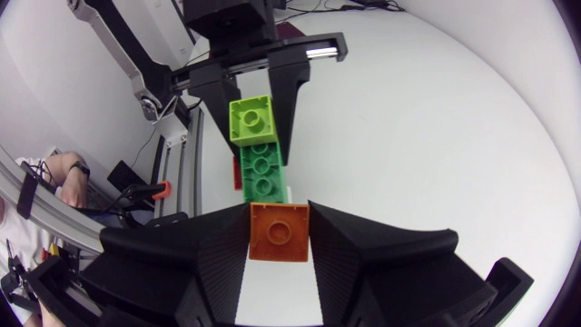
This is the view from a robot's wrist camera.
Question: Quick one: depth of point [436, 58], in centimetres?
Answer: 40.9 centimetres

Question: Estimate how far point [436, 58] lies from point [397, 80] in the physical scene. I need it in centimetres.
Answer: 19.9 centimetres

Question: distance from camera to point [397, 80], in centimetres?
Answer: 38.8 centimetres

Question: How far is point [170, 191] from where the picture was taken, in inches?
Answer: 12.1 inches

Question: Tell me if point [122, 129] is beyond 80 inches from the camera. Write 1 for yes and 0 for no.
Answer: 0

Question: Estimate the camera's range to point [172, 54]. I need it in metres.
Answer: 2.250 metres

